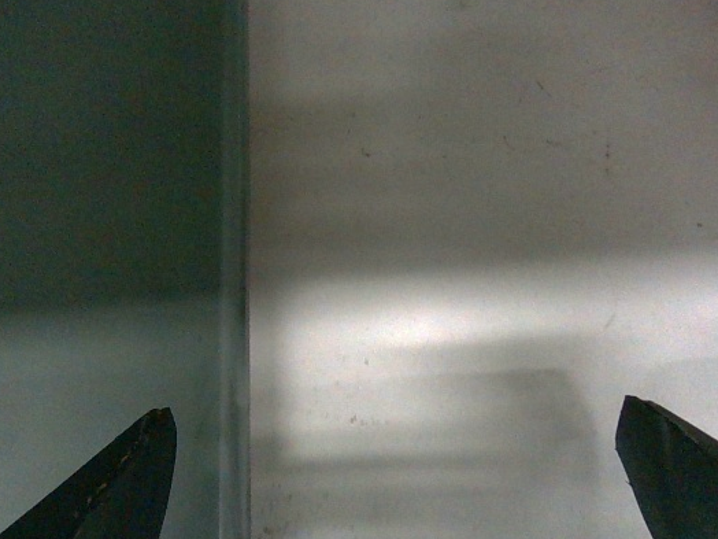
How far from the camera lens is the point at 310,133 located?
12.5 centimetres

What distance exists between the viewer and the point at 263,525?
4.08 inches

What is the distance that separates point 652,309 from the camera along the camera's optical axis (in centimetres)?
11.6

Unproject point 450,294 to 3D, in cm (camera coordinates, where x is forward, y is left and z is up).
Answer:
(11.8, -1.9, -0.5)

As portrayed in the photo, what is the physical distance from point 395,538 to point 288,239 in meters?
0.064

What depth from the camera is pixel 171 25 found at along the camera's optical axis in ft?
0.430

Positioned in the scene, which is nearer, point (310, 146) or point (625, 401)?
point (625, 401)

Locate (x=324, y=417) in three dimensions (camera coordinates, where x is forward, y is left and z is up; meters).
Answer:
(0.110, 0.007, -0.030)

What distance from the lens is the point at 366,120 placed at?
0.126 m

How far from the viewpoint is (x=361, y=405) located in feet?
0.363

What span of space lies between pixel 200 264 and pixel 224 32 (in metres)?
0.059

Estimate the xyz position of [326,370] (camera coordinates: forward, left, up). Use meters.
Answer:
(0.113, 0.007, -0.021)

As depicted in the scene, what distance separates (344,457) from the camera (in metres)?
0.107

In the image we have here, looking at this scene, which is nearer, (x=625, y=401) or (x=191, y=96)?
(x=625, y=401)

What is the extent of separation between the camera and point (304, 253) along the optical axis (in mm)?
120

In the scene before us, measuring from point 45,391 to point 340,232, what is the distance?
69mm

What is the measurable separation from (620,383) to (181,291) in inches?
3.58

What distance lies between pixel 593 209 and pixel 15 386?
0.419 feet

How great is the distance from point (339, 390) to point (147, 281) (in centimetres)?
4.7

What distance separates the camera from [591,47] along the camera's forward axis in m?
0.134
